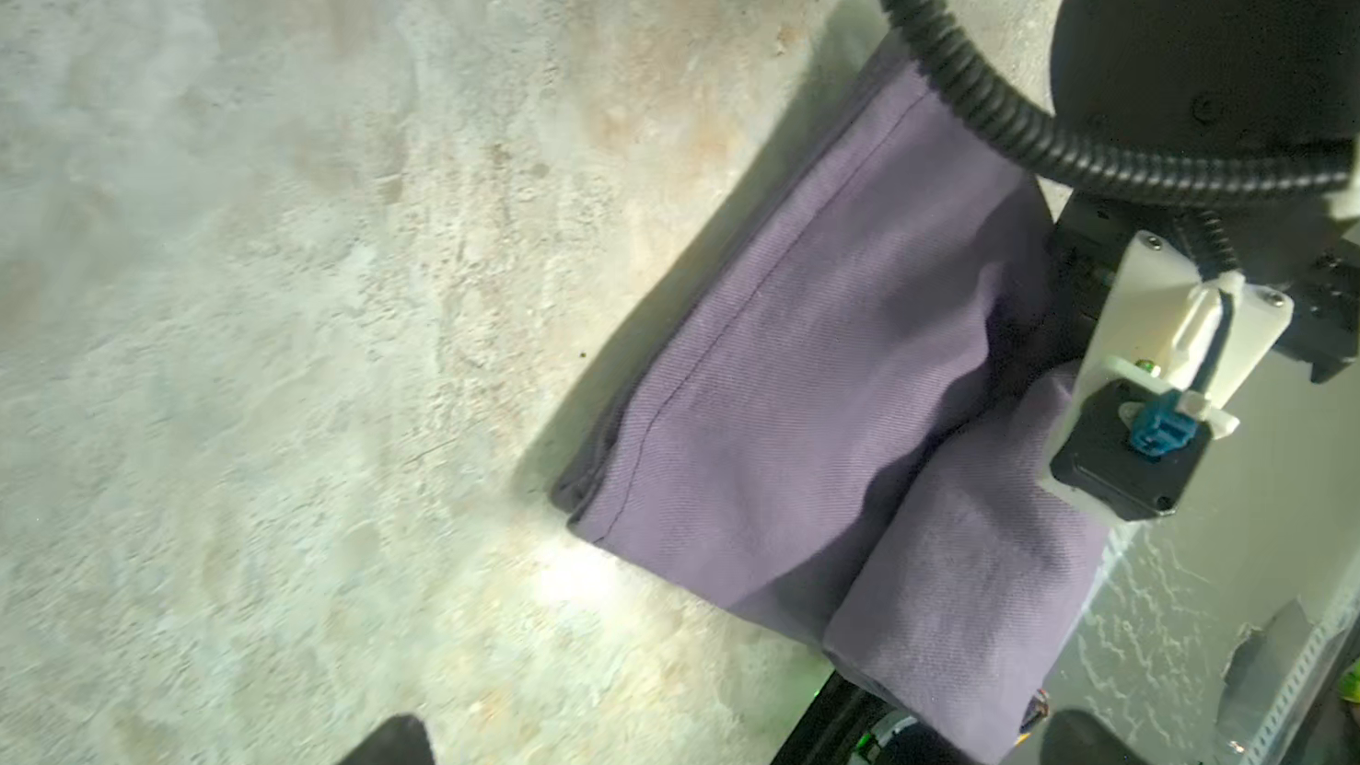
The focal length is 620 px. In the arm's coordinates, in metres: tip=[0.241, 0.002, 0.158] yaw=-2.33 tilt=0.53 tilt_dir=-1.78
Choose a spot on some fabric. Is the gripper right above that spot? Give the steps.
Fabric: pixel (812, 461)
Going straight down, the gripper lands at: (555, 446)
Gap right in the picture ≈ 0.106 m
Gap up in the picture ≈ -0.019 m
Picture right, in the arm's axes = (cos(yaw), sin(yaw)) = (cos(-2.33), sin(-2.33)) = (-0.688, -0.725)
Picture up, in the arm's axes = (-sin(yaw), cos(yaw)) = (0.725, -0.688)
Move = gap right × picture right + gap up × picture up = 0.106 × (-0.688, -0.725) + (-0.019) × (0.725, -0.688) = (-0.087, -0.064) m
Goal = tip + move = (0.241, 0.002) + (-0.087, -0.064) = (0.154, -0.062) m
Length of the move = √((-0.087)² + (-0.064)²) = 0.108 m
Lined up (within 0.02 m)? 0.108 ≥ 0.02, so no
